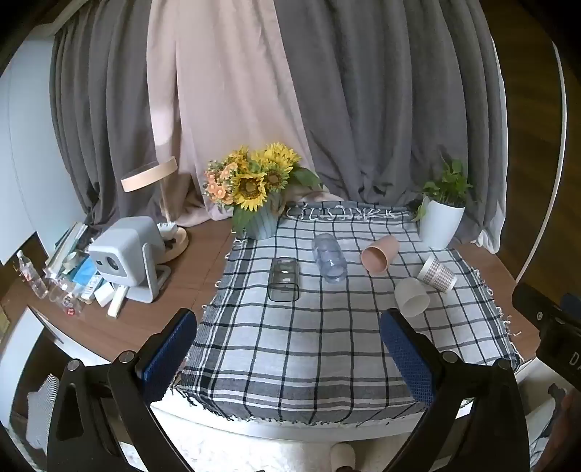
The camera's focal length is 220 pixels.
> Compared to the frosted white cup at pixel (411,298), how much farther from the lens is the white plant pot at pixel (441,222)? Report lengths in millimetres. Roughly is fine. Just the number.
143
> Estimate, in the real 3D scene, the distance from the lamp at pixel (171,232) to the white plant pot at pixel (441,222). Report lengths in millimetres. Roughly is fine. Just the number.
835
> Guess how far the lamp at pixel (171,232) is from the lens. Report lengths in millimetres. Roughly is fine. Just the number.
664
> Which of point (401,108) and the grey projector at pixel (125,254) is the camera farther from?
point (401,108)
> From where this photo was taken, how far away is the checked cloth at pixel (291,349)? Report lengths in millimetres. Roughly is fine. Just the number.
382
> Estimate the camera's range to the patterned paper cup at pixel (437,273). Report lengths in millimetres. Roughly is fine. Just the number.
435
